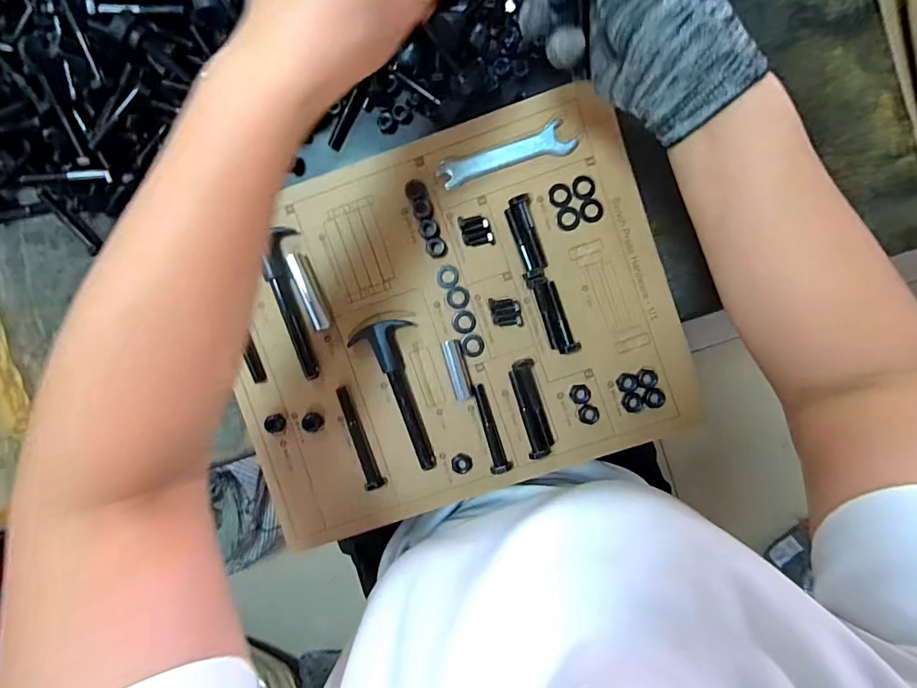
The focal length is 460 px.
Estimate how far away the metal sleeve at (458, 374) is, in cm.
38.9
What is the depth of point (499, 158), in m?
0.379
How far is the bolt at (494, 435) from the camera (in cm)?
39.1
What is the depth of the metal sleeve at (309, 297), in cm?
39.2
